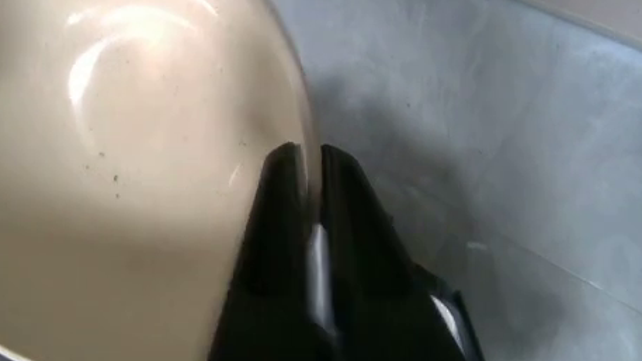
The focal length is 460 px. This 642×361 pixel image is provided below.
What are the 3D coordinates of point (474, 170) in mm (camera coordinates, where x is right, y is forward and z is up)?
(200, 626, 14)

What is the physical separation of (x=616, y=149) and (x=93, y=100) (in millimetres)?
597

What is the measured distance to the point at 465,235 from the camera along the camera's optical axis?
0.636 meters

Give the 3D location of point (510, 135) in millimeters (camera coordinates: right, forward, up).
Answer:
(240, 609, 58)

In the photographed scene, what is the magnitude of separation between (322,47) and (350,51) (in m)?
0.042

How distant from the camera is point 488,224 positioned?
626 mm

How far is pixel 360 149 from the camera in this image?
26.31 inches

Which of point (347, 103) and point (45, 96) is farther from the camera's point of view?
point (347, 103)

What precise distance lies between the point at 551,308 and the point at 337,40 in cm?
45.3

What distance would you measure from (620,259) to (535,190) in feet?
0.395

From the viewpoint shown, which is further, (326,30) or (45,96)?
(326,30)

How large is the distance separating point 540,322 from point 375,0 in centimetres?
47.6

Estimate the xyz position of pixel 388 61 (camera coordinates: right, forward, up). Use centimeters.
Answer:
(9.2, 64.4, 16.6)

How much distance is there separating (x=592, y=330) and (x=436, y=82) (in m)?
0.364

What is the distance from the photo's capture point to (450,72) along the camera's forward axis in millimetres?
623

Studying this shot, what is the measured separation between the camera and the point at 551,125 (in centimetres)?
59.5

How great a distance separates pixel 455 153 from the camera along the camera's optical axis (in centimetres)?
63.0

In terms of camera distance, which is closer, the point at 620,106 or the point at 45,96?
the point at 45,96

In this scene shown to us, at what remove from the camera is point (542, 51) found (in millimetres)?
589

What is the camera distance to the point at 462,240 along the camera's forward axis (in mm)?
637

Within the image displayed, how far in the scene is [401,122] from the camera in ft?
2.123
